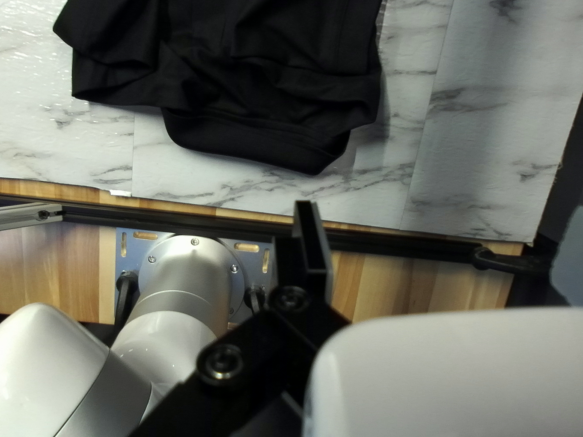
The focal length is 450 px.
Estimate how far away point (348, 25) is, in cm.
43.0
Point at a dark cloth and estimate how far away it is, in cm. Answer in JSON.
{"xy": [240, 51], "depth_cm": 44.1}
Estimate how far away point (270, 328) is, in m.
0.104
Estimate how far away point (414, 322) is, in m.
0.078
